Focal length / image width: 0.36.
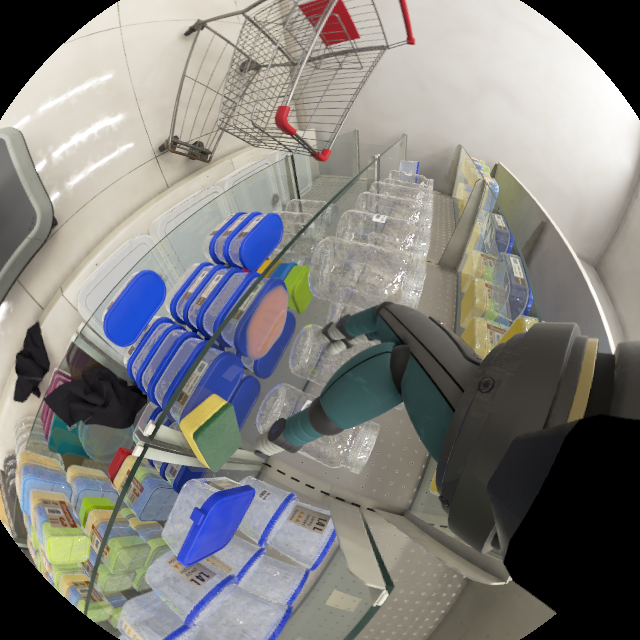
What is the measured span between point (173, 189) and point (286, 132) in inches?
23.49

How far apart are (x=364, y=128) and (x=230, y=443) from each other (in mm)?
1873

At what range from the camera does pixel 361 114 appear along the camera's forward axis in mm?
1128

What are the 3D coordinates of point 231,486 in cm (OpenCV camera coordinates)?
(-13.6, 25.5, 26.5)

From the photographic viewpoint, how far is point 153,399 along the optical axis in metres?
0.334

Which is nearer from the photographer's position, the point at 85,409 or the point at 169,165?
the point at 85,409

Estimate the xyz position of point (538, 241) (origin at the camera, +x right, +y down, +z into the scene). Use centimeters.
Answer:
(78.8, -28.3, 51.4)

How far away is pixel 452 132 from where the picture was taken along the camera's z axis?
96.0 cm

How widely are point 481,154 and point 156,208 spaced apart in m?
1.872

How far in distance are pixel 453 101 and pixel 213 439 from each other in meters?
1.891

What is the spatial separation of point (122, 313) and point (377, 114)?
1788 mm

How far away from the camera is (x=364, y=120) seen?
116.1 centimetres

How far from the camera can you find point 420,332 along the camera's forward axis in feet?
0.252

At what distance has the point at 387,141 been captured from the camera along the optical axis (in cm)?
123.2

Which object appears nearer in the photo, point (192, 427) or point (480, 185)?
point (192, 427)

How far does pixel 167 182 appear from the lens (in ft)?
2.412

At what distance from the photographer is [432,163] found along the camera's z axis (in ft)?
3.987

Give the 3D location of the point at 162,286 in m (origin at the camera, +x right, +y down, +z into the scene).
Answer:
(-0.343, -0.073, 0.410)

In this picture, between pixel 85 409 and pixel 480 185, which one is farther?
pixel 480 185

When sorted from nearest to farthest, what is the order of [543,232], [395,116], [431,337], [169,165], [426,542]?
1. [431,337]
2. [426,542]
3. [543,232]
4. [169,165]
5. [395,116]

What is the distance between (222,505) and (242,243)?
1.616 ft

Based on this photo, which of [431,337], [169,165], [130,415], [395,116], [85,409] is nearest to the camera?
[431,337]

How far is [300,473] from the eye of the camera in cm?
46.6
